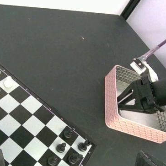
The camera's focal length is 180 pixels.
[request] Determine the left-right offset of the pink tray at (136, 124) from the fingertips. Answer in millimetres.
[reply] 146 millimetres right, more or less.
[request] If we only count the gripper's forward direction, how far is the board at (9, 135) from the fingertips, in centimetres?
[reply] Still 17.6 centimetres.
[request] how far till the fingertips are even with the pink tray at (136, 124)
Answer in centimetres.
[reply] Roughly 26.4 centimetres.
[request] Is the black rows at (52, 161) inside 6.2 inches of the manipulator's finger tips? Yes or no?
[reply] No.
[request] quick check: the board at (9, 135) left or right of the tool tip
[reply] From what I can see, left.
